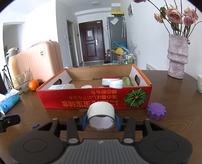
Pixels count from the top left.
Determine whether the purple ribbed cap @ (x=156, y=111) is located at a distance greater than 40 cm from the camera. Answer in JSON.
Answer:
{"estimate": false}
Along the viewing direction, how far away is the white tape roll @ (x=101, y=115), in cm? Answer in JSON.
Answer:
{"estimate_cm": 11.5}
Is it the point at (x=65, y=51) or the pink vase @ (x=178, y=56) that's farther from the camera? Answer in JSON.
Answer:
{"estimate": "point at (x=65, y=51)"}
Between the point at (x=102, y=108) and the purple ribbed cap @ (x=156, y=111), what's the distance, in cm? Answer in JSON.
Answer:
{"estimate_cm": 15.8}
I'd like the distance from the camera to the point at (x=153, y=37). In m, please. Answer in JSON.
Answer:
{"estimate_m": 0.948}
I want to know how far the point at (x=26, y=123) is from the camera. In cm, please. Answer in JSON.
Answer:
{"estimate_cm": 20.9}
